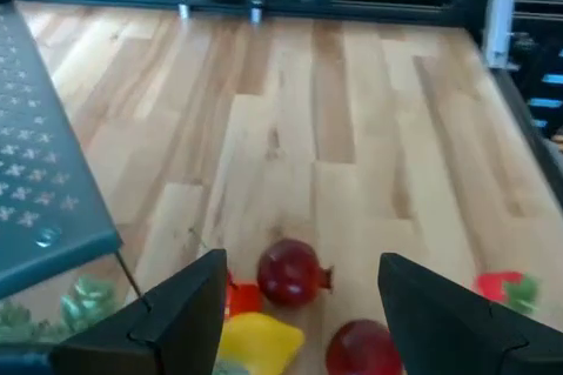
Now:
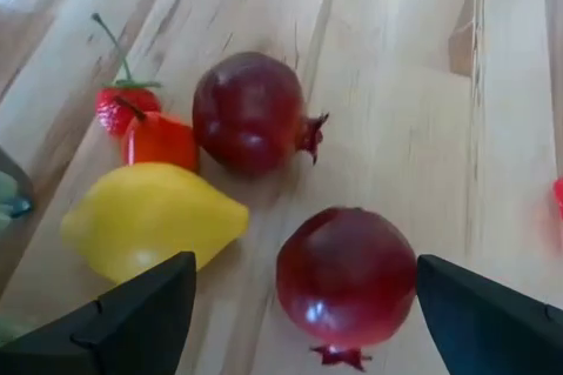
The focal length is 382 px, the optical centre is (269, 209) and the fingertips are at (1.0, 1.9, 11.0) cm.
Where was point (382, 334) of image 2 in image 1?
out of view
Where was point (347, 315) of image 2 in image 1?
out of view
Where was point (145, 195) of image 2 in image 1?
[246, 336]
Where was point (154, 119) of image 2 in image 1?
[240, 287]
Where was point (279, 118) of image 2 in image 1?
[308, 273]
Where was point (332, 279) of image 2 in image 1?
[359, 362]
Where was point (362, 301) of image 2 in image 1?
[378, 371]
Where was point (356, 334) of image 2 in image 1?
out of view
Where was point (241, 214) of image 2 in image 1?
[299, 335]
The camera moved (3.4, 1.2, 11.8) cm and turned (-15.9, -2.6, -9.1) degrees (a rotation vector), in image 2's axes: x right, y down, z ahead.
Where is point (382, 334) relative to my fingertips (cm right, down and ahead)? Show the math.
Match in image 1: out of view, so can't triangulate
Depth: about 12.6 cm
Right of the camera = (x - centre x) * depth / focal length = (382 - 269) * 12.6 / 382 = 3.7 cm
Down from the camera = (y - centre y) * depth / focal length = (334 - 209) * 12.6 / 382 = 4.1 cm
From the fingertips = (right, down, depth) - fingertips = (3.7, 4.1, 12.6) - (1.0, 1.9, 11.0) = (2.7, 2.2, 1.6) cm
Between the fingers? no
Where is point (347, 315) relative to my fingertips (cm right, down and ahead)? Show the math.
Match in image 1: out of view, so can't triangulate
Depth: about 12.1 cm
Right of the camera = (x - centre x) * depth / focal length = (347 - 269) * 12.1 / 382 = 2.5 cm
Down from the camera = (y - centre y) * depth / focal length = (315 - 209) * 12.1 / 382 = 3.4 cm
From the fingertips = (right, down, depth) - fingertips = (2.5, 3.4, 12.1) - (1.0, 1.9, 11.0) = (1.5, 1.5, 1.1) cm
Between the fingers? maybe
